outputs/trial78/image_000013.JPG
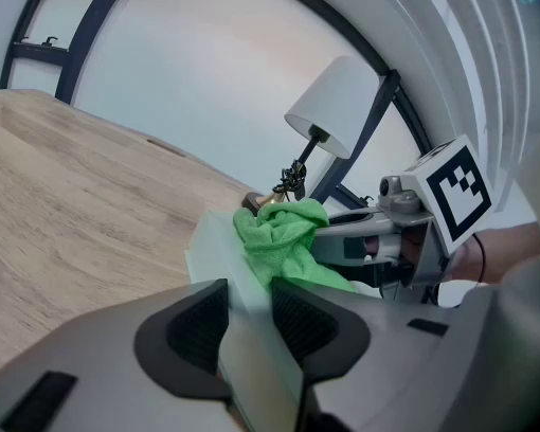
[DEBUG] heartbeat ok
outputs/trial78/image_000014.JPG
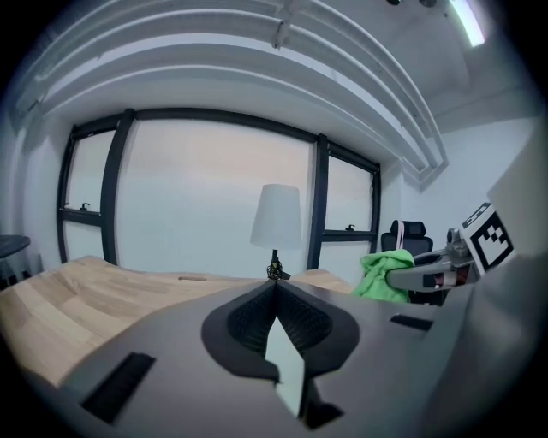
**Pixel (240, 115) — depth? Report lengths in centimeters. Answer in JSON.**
{"result_cm": 79.3}

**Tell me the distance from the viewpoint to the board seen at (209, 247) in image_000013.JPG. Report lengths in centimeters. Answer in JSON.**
{"result_cm": 13.8}

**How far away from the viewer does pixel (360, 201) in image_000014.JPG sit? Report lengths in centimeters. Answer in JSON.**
{"result_cm": 119.8}

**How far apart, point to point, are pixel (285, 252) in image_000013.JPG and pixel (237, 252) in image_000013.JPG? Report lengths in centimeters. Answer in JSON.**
{"result_cm": 4.1}

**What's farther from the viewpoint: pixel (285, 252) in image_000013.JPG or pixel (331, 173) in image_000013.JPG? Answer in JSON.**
{"result": "pixel (331, 173) in image_000013.JPG"}

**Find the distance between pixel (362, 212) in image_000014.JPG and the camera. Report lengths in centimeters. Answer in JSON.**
{"result_cm": 121.5}

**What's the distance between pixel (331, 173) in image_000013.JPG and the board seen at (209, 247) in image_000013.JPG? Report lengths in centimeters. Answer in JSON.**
{"result_cm": 94.5}

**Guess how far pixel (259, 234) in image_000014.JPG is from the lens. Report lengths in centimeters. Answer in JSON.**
{"result_cm": 33.5}

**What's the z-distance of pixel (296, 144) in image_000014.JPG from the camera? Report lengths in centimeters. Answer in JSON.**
{"result_cm": 99.2}

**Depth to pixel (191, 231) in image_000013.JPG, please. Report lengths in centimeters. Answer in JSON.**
{"result_cm": 19.4}

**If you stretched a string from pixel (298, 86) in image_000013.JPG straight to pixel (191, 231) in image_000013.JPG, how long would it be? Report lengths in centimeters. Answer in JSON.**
{"result_cm": 88.4}

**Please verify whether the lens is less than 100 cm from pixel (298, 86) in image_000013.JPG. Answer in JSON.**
{"result": true}

